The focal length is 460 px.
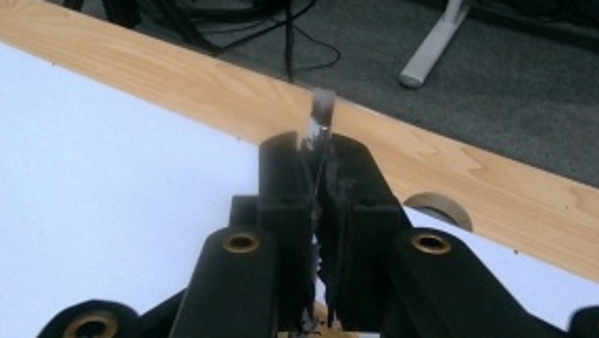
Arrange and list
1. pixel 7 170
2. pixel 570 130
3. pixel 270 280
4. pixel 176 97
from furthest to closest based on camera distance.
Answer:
pixel 570 130, pixel 176 97, pixel 7 170, pixel 270 280

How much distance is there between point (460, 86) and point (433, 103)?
0.407ft

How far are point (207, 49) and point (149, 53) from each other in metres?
1.06

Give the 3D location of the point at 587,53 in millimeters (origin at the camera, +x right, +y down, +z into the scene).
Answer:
(928, -377, 1521)

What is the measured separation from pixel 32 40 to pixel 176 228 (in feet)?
1.01

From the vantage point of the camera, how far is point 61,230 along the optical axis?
0.934 ft

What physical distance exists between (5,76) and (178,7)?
1136 mm

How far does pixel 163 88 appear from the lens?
409 mm

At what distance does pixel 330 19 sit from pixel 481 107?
1.986 feet

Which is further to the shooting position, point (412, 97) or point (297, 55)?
point (297, 55)

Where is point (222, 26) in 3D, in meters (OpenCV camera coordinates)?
(-0.273, -0.504, 1.563)

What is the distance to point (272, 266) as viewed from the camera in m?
0.07

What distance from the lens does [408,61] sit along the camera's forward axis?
145.9 cm

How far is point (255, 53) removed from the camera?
1.48 meters

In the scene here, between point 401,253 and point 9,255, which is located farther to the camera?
point 9,255

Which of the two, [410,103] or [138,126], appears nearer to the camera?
[138,126]

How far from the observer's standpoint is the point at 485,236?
32.4 cm

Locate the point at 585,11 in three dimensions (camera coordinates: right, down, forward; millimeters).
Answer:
(1022, -568, 1681)

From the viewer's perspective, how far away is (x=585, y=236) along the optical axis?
0.33 metres

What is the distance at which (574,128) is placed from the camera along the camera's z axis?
1295mm

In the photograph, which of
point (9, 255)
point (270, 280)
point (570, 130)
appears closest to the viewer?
point (270, 280)

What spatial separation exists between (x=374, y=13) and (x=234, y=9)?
0.50 metres

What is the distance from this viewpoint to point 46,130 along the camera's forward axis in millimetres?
340
